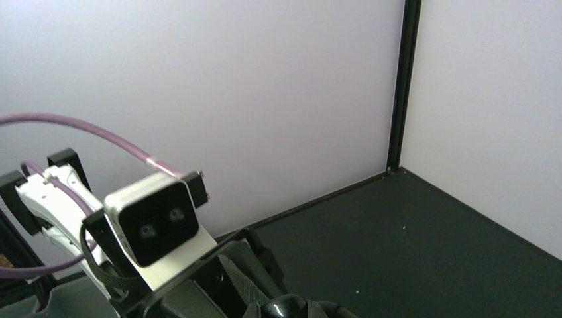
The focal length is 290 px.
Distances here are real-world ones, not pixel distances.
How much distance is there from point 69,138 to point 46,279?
13.81 inches

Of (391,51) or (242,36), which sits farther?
(391,51)

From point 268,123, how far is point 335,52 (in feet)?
0.802

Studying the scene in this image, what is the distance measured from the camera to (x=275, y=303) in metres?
0.100

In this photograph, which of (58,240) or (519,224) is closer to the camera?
(58,240)

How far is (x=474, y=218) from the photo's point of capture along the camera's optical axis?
2.315 ft

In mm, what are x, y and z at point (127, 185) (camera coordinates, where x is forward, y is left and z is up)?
(636, 335, -56)

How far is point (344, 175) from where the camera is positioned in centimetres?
91.8

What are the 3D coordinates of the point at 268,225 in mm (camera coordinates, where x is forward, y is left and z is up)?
(762, 26, -174)

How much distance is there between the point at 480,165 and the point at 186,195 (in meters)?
0.762

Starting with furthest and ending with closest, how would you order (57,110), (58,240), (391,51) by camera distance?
(391,51), (57,110), (58,240)

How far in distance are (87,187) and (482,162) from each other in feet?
2.701

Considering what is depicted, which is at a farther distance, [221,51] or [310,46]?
[310,46]

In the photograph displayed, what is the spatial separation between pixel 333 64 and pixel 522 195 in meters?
0.524

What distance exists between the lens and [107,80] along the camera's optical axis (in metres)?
0.536

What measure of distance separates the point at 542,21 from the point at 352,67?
37.0cm

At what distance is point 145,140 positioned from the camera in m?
0.613

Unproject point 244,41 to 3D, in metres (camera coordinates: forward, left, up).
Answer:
(0.610, 0.072, 0.253)

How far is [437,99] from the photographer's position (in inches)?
29.84

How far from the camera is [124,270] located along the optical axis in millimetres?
236

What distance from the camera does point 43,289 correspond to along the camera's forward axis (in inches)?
24.76

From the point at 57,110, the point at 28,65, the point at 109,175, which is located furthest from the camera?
the point at 109,175

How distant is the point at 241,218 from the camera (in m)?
0.816
